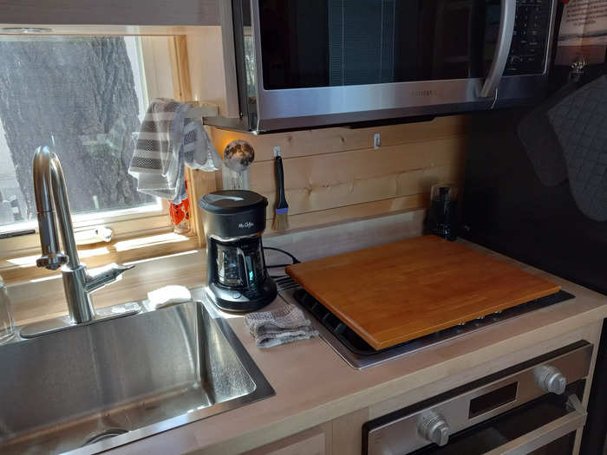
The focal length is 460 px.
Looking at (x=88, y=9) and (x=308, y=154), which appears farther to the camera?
(x=308, y=154)

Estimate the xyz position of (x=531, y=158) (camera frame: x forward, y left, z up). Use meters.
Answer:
(1.18, -0.58, 0.18)

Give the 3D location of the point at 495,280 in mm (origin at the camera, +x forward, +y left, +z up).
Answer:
(1099, -458, -126)

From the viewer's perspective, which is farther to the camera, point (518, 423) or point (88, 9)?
point (518, 423)

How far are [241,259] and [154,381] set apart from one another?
360 millimetres

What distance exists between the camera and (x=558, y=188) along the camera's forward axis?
1126 millimetres

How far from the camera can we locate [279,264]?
4.17 feet

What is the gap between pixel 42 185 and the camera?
889mm

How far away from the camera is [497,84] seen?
3.28ft

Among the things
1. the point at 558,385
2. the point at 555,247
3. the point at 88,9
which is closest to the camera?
the point at 88,9

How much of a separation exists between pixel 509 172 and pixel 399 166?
0.32 m

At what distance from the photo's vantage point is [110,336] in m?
1.04

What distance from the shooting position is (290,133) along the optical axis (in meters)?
1.24

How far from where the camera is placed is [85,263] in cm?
111

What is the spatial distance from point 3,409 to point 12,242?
0.37 meters

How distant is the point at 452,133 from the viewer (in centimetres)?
148

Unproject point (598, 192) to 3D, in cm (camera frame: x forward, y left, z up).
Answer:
(102, -65, 8)

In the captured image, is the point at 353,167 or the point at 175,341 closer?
the point at 175,341

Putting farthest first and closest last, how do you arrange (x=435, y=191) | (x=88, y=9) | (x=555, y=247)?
1. (x=435, y=191)
2. (x=555, y=247)
3. (x=88, y=9)

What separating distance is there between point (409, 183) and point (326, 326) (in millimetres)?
666

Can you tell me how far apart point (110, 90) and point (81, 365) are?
2.14 ft

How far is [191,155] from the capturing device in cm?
104

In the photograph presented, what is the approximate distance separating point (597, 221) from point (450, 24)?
1.81 ft
